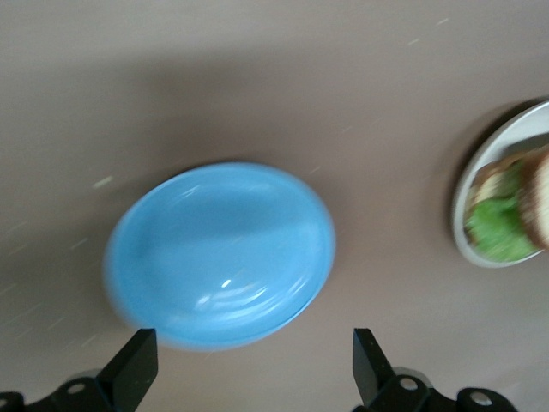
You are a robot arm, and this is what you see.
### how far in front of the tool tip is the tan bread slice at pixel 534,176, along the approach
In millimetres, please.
184

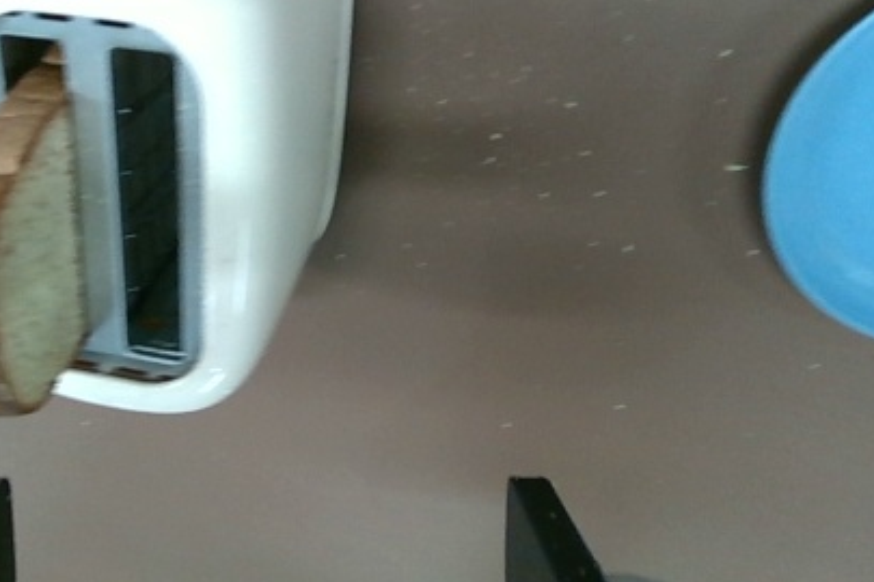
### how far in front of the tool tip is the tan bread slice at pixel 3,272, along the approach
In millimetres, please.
97

